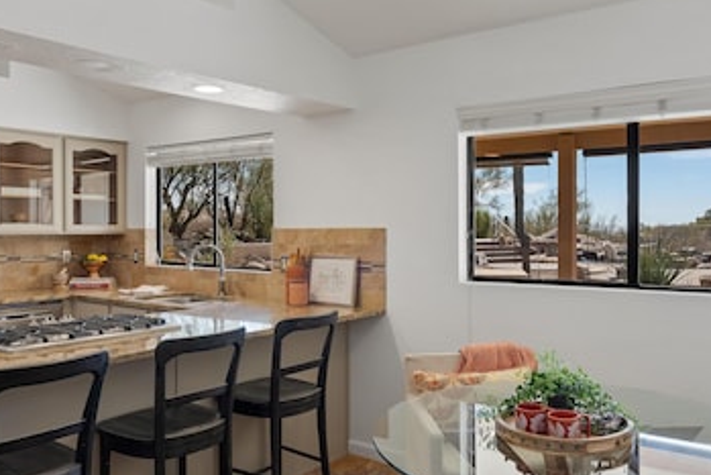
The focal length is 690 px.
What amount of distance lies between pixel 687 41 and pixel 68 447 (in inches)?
111

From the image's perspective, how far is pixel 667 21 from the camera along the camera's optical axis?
9.46 feet

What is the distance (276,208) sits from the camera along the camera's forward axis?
173 inches

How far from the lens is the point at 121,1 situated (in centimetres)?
274

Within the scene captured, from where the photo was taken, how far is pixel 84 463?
2.18 meters

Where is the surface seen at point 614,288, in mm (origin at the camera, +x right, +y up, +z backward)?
(1177, -232, -3084)

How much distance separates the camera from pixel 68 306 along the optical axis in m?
4.96

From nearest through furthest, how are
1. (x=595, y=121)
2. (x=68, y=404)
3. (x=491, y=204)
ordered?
(x=68, y=404) < (x=595, y=121) < (x=491, y=204)

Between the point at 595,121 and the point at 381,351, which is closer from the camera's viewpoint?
the point at 595,121

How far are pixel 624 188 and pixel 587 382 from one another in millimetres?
1498

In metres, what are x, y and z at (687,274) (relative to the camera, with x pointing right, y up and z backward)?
(1.54, -0.17, -3.13)

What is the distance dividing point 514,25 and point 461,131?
56 centimetres

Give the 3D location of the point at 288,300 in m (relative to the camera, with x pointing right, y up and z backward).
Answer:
(-0.39, -0.38, -4.17)

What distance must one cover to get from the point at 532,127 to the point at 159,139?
9.67 ft

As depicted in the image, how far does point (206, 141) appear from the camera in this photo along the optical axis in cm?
485

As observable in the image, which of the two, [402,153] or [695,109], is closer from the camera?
[695,109]

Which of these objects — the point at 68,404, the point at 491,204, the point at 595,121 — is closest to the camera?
the point at 68,404

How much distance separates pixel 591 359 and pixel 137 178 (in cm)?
367

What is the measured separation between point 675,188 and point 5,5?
2805mm

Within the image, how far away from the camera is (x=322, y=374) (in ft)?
10.5

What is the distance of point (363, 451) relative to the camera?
13.0 feet

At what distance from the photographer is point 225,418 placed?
8.80 ft

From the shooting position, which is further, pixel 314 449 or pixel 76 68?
pixel 314 449
